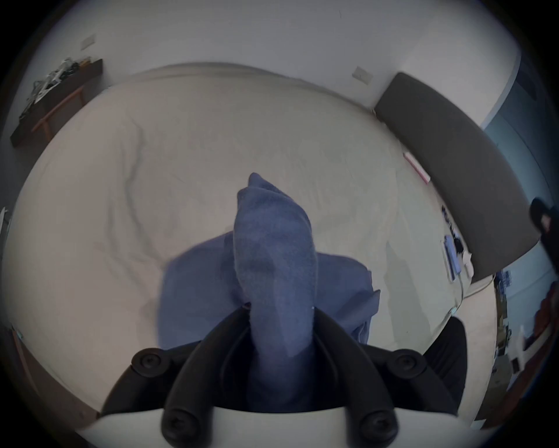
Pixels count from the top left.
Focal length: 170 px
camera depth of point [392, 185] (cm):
43
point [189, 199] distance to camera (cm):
21
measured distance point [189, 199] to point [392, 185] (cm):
53
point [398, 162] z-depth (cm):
58
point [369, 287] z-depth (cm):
22
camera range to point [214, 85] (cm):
46
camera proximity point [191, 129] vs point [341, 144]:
point [191, 129]
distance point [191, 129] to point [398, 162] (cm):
78
